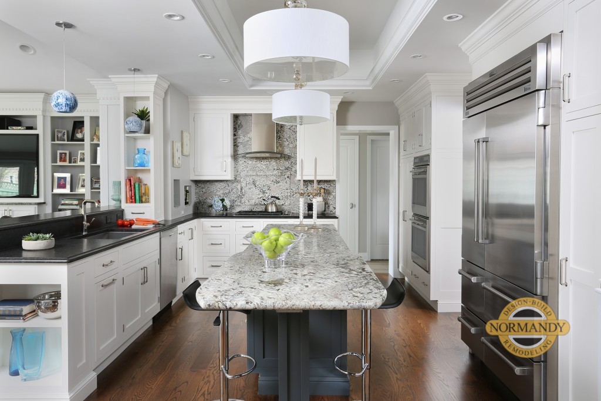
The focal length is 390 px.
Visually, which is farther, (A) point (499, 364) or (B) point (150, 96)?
(B) point (150, 96)

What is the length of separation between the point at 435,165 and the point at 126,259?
124 inches

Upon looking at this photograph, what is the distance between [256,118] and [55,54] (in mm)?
2491

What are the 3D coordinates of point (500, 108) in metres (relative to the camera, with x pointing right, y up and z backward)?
(1.26, 0.58, -2.49)

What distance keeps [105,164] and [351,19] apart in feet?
10.4

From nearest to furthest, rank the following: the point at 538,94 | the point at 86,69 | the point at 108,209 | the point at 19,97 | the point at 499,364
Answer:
the point at 538,94 < the point at 499,364 < the point at 108,209 < the point at 86,69 < the point at 19,97

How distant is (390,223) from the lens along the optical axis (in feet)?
18.8

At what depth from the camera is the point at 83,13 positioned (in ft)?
8.93

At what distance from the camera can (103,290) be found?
2.66 metres

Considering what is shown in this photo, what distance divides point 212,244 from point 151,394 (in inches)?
115

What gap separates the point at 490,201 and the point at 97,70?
3.90 metres

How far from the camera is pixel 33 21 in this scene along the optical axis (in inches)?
112

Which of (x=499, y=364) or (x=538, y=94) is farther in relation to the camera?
(x=499, y=364)

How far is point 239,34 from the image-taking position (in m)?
3.98

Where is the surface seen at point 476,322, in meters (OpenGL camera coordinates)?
(1.27, -0.88, -2.85)

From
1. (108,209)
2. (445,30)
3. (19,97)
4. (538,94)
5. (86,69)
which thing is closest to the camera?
(538,94)

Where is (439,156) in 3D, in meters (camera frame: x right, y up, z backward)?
(1.49, 0.47, -4.21)

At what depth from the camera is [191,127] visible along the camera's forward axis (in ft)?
18.1

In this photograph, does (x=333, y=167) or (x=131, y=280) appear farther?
(x=333, y=167)

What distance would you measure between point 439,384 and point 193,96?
4546mm

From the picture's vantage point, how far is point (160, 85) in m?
4.43

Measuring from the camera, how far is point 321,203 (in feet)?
18.7

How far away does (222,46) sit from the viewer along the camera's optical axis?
134 inches
